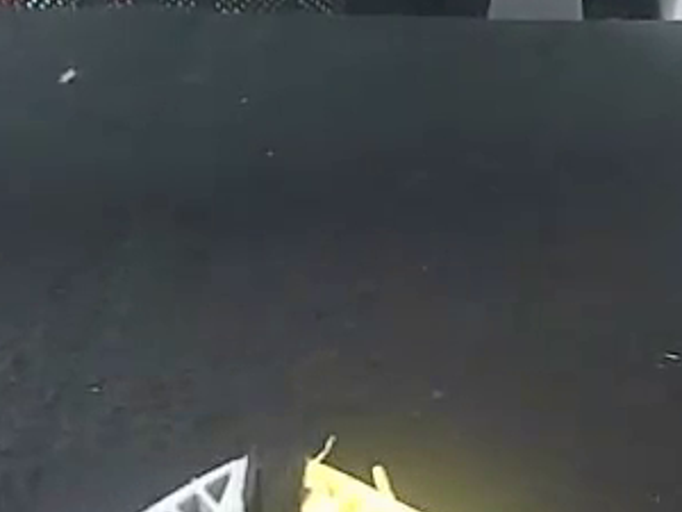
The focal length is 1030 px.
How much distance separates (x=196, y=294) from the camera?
0.311 meters

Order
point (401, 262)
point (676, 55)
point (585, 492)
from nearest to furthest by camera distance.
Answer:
point (585, 492) < point (401, 262) < point (676, 55)

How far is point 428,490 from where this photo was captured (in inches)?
9.98

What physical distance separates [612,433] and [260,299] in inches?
4.32

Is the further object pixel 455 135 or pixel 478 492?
pixel 455 135

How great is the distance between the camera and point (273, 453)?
26.3 centimetres

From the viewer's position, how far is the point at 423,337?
0.962 feet

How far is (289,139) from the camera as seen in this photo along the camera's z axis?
37.3cm

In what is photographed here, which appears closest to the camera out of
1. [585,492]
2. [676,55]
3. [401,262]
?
[585,492]

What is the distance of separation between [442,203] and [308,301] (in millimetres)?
63

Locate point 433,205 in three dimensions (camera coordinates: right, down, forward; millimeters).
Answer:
(30, -16, 340)

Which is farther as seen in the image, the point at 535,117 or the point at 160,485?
the point at 535,117

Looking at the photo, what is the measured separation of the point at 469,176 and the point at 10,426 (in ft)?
0.553

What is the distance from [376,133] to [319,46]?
0.066 m

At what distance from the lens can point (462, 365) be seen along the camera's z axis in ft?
0.934

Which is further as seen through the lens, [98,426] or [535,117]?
[535,117]

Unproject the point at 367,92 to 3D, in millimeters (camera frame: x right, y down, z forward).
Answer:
(10, -62, 396)

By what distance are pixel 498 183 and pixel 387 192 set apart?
3.8 centimetres

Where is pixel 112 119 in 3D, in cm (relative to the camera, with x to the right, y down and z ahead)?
(-8.4, -5.0, 38.7)

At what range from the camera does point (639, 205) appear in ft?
1.107

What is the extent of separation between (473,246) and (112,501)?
0.136 metres

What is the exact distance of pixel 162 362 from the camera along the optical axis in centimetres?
29.0

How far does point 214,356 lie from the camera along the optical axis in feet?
0.955
